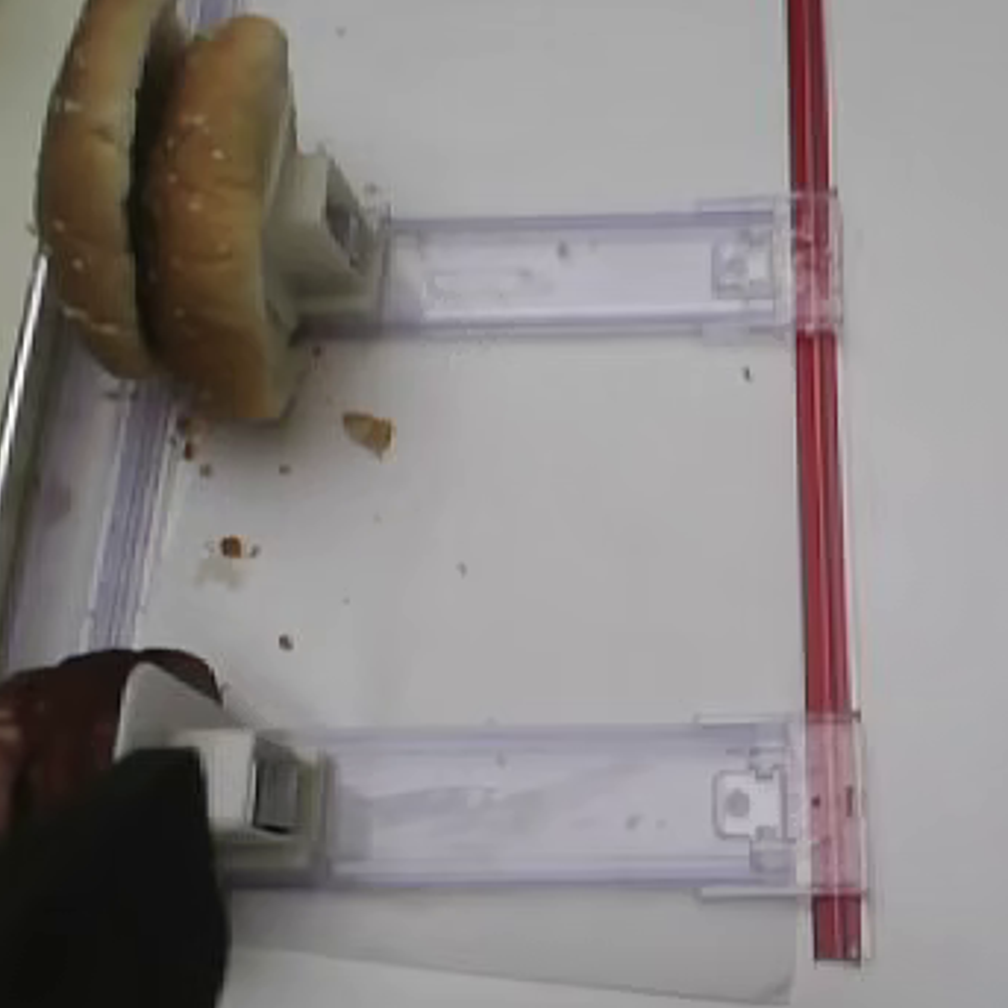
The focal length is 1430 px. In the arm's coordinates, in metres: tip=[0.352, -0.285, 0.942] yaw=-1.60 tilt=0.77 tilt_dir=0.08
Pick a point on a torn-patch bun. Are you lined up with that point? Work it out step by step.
Torn-patch bun: pixel (130, 33)
Going straight down, the gripper lands at: (792, 980)
Gap right in the image ~ -0.125 m
Gap up in the image ~ 0.174 m
Image right, in the arm's axes = (cos(yaw), sin(yaw)) = (cos(-1.60), sin(-1.60)) = (-0.029, -1.000)
Image up, in the arm's axes = (-sin(yaw), cos(yaw)) = (1.000, -0.029)
Move = gap right * image right + gap up * image up = -0.125 * (-0.029, -1.000) + 0.174 * (1.000, -0.029) = (0.178, 0.120) m
Goal = tip + move = (0.352, -0.285) + (0.178, 0.120) = (0.530, -0.165) m
Distance to move = sqrt(0.178**2 + 0.120**2) = 0.215 m
Lined up (within 0.02 m)? 0.215 >= 0.02, so no
